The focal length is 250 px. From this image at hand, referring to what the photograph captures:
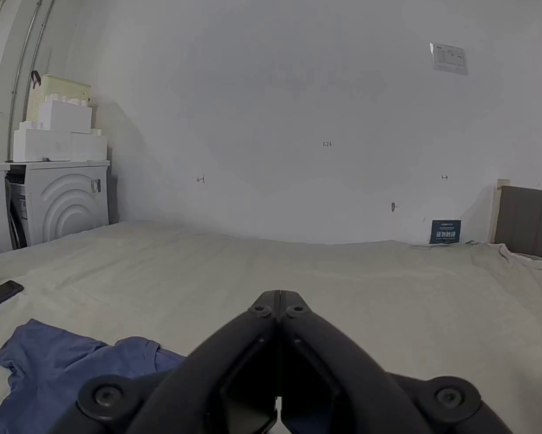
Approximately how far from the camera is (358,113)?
1055mm

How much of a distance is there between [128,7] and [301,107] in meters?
1.533

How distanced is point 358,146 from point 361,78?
34.1 centimetres

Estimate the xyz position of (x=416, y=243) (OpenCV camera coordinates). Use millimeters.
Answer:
(722, 150, 1114)

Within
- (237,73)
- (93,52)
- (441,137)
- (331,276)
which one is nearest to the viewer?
(331,276)

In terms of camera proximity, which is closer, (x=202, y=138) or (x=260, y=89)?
(x=260, y=89)

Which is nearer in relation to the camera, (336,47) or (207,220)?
(336,47)

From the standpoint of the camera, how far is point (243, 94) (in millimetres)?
1141

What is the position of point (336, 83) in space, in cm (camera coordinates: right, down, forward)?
(31.6, -63.1, 104.4)

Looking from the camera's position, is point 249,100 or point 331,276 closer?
point 331,276

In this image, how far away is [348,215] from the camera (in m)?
1.155

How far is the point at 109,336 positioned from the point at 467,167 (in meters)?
1.517

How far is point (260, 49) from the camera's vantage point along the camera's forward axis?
1.075 metres

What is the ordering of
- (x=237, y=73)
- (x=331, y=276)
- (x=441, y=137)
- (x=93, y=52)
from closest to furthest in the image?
1. (x=331, y=276)
2. (x=441, y=137)
3. (x=237, y=73)
4. (x=93, y=52)

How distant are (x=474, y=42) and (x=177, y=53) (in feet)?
5.649

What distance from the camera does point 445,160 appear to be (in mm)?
1010

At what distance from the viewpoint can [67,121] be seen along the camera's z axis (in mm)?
941

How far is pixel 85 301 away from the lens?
0.491 meters

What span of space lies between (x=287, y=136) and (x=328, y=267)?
0.649m

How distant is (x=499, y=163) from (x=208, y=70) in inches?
65.69

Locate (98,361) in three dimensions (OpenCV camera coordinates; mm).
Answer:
(-295, 260, 321)

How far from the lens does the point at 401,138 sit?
1.037 meters

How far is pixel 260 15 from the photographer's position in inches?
40.64
